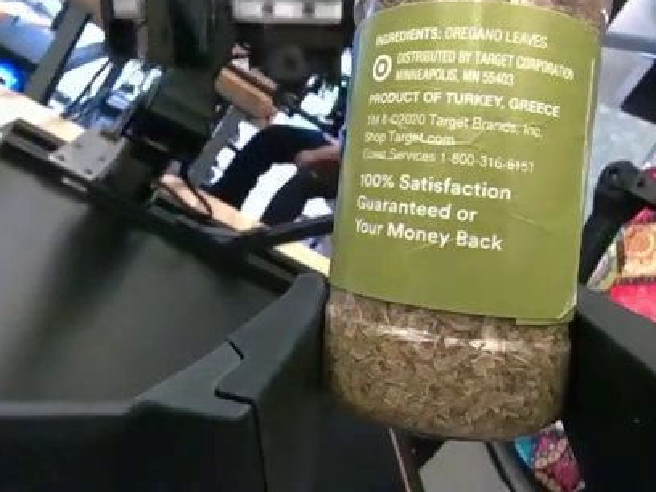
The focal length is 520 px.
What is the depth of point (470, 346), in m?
0.079
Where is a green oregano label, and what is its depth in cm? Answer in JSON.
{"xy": [463, 142], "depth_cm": 8.1}
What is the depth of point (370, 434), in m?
0.533
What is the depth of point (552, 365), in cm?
8.3
